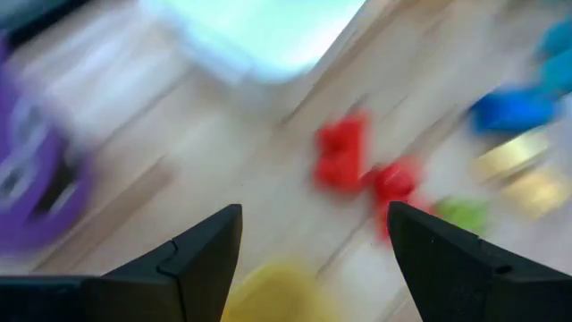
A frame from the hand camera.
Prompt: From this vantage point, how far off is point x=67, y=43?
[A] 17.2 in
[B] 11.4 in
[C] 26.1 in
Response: B

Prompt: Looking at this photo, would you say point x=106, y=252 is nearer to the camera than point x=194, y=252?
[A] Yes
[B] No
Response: B

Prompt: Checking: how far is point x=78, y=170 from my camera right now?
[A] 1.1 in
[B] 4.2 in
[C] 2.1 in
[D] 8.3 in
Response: D

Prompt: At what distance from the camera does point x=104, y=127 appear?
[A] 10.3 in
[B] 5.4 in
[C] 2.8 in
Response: A

